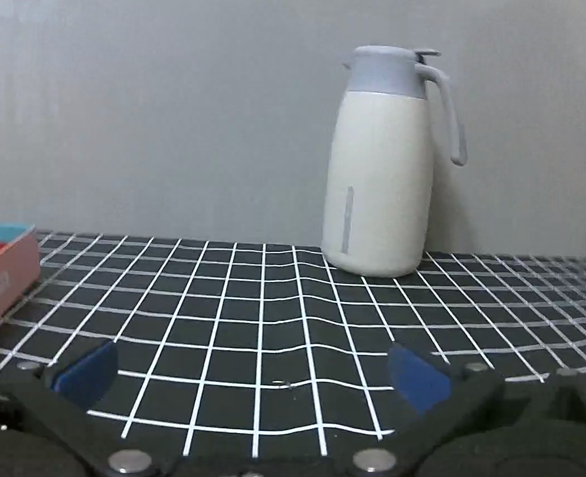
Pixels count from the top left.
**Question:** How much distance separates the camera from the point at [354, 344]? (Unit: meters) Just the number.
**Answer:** 0.341

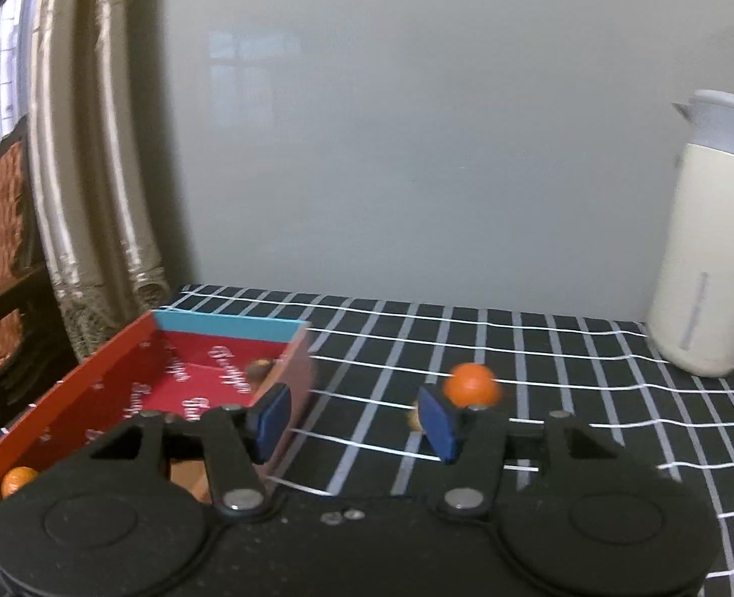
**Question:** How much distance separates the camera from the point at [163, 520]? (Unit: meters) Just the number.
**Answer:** 0.045

